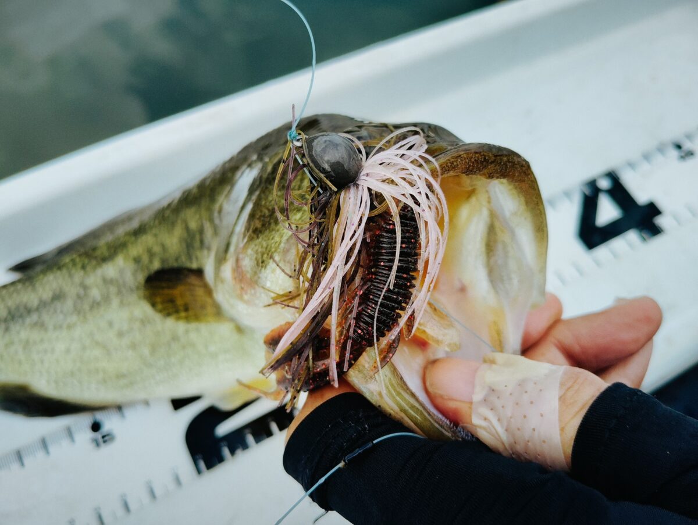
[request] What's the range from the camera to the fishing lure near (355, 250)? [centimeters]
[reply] 21.2cm, roughly.
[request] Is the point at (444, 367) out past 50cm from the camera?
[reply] no
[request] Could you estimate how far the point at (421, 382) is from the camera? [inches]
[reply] The depth is 10.1in.
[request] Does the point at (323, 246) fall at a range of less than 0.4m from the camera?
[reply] yes
